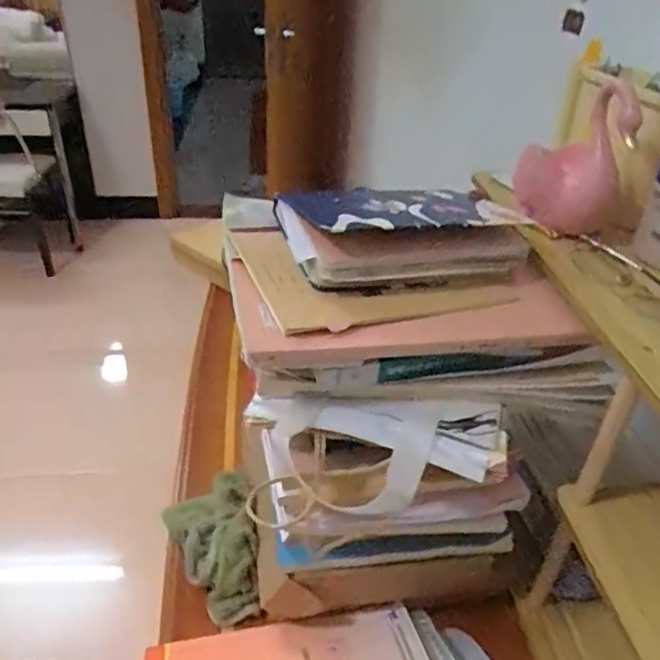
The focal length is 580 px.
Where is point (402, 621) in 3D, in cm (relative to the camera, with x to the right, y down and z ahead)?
(6.6, 26.5, 52.9)

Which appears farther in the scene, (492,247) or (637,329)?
(492,247)

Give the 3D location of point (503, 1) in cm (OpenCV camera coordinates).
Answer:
(31.4, -59.6, 108.1)

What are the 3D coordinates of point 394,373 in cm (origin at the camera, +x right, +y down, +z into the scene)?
(5.0, 3.4, 45.7)

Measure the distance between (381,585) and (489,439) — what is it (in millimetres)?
185

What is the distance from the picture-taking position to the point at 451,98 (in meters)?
1.178

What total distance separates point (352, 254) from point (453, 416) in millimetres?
149

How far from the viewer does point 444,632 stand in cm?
56.4

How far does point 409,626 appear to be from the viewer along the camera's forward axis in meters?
0.524

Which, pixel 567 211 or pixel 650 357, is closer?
pixel 650 357

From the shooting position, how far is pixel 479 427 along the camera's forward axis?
45.2 centimetres

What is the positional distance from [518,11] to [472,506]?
3.159 feet

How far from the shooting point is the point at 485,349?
463 millimetres

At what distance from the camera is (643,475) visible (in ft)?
1.727

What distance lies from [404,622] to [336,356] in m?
0.275

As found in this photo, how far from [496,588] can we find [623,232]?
362 mm

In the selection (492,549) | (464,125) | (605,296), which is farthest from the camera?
(464,125)

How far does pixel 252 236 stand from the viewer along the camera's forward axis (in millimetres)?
513

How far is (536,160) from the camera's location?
55.9 cm

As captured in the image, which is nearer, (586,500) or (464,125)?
(586,500)

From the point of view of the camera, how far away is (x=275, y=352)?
39.9cm

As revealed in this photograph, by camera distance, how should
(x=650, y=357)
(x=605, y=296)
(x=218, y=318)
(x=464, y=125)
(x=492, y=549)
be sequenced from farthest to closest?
(x=464, y=125) > (x=218, y=318) > (x=492, y=549) > (x=605, y=296) > (x=650, y=357)

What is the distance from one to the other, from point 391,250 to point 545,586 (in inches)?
13.68
